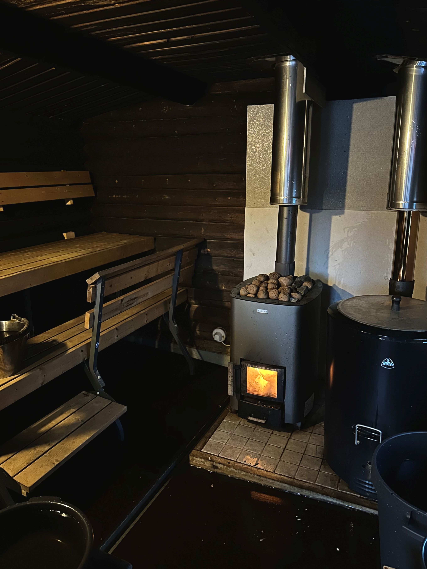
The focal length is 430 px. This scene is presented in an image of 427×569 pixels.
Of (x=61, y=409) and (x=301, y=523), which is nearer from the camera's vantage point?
(x=301, y=523)

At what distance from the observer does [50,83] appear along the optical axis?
9.88 ft

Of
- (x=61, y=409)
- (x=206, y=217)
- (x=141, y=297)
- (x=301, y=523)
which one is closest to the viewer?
(x=301, y=523)

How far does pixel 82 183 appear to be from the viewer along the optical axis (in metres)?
4.07

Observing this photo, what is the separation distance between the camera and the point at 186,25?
7.45ft

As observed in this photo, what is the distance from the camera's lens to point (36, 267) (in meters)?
2.96

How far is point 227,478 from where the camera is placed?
2.48m

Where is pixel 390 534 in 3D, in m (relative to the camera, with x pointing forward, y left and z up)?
(1.45, -0.59, -0.83)

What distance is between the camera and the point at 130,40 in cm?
248

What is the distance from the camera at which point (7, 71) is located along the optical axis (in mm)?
2704

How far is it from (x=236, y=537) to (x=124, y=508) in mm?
597

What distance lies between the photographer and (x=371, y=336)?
6.63 feet

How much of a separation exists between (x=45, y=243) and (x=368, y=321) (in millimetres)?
2969

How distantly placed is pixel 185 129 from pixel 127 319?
1.67 meters

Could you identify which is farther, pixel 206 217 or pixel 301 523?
pixel 206 217

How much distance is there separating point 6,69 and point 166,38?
105cm

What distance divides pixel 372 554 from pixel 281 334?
3.85 ft

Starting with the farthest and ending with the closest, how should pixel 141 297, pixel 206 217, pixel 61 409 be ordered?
pixel 206 217 > pixel 141 297 > pixel 61 409

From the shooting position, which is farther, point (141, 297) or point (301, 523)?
point (141, 297)

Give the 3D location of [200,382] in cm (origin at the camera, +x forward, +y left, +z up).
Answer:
(355, 11, -81)

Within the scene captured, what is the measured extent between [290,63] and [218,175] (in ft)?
3.85

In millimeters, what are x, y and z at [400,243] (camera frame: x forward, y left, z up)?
(2555, -1109, 242)

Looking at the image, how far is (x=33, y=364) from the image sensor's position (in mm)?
2410
